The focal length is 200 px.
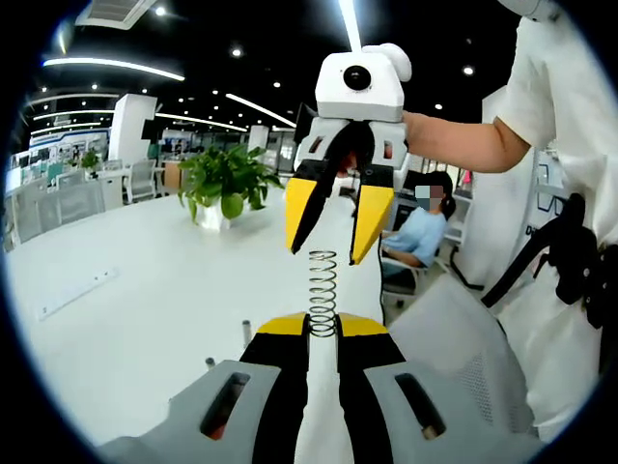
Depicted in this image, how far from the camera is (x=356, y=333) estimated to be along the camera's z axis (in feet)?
0.278

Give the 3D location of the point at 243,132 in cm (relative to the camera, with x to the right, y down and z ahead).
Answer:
(-232.6, -292.6, 565.9)

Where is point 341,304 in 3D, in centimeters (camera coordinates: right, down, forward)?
(4.9, 16.4, 40.9)

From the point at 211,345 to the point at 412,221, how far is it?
3.857 ft

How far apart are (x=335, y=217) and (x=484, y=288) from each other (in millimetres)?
2150

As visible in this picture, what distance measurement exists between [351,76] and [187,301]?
1.392 feet

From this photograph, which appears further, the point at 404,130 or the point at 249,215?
the point at 249,215

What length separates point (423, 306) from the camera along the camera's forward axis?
0.288 metres

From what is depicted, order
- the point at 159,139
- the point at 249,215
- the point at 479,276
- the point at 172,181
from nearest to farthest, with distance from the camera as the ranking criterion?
the point at 249,215 → the point at 479,276 → the point at 159,139 → the point at 172,181

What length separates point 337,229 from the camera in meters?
0.896

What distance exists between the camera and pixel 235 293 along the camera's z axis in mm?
377

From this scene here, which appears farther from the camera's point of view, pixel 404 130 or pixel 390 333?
pixel 390 333

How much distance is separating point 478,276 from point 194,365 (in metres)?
2.754

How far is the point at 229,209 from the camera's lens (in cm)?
59.4

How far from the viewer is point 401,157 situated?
0.134 meters

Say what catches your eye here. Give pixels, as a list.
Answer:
- grey mesh chair [455, 337]
- spring [323, 289]

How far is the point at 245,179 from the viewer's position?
0.603m

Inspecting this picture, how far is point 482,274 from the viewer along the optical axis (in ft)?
5.979
